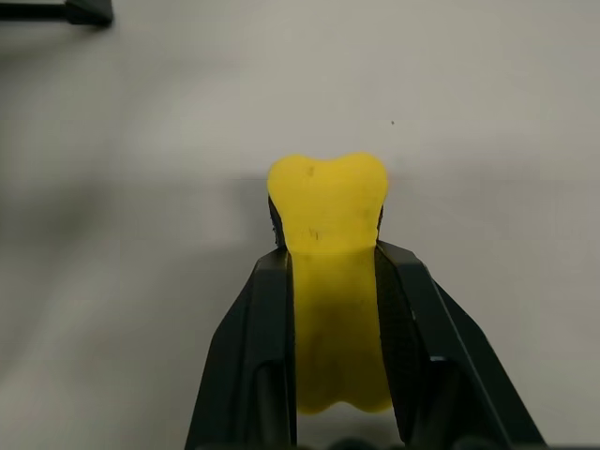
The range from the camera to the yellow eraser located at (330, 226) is 95 mm.
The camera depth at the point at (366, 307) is 90 mm.
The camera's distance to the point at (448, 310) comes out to 68 mm.
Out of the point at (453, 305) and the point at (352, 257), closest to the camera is the point at (453, 305).
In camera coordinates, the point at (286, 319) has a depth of 67 mm.
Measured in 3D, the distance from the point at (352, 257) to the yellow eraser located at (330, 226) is 10 mm.
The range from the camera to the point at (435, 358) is 60 mm.
